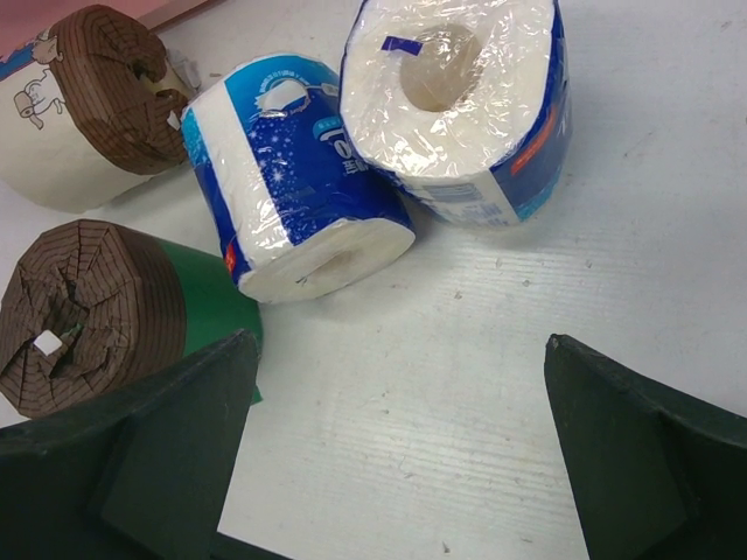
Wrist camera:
How far does the hand have to reach forward to get level with the roll located at (312,221) (cm)? Don't use digits. Answer: Ten centimetres
Operator question: is the roll located at (312,221) on the right of the gripper? Yes or no? Answer: No
